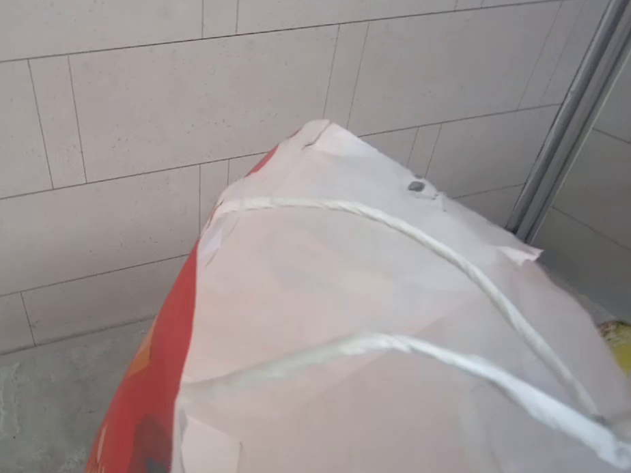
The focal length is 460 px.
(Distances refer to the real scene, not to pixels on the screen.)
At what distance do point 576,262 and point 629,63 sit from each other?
0.28 meters

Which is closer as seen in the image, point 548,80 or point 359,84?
point 359,84

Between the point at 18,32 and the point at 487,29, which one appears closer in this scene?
the point at 18,32

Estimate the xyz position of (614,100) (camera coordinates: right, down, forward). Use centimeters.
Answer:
(39.5, -17.8, 80.5)

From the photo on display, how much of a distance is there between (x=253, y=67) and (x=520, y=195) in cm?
55.2

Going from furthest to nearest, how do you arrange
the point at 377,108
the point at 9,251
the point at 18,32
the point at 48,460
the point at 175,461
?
the point at 377,108 → the point at 9,251 → the point at 48,460 → the point at 18,32 → the point at 175,461

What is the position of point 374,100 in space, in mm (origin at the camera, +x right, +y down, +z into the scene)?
(64, -158, 623)

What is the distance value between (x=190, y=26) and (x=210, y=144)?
12.6 centimetres

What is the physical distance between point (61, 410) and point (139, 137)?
301 mm

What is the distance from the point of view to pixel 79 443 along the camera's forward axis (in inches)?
16.89

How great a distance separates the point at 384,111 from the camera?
0.64 meters

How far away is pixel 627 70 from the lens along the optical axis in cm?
78.2

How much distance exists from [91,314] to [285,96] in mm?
363

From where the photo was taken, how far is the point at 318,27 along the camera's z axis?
52.7 cm

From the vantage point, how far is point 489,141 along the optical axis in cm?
77.6

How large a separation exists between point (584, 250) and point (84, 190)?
0.78 meters

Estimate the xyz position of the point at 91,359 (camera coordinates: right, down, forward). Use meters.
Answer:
(-0.274, 0.144, 0.510)

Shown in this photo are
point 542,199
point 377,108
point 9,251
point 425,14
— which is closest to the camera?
point 9,251

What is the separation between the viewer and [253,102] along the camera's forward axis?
532 mm

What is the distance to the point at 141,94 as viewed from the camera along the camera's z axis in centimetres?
45.3

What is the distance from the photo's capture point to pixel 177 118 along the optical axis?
48.8cm

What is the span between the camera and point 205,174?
0.55 m

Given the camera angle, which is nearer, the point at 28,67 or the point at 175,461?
the point at 175,461
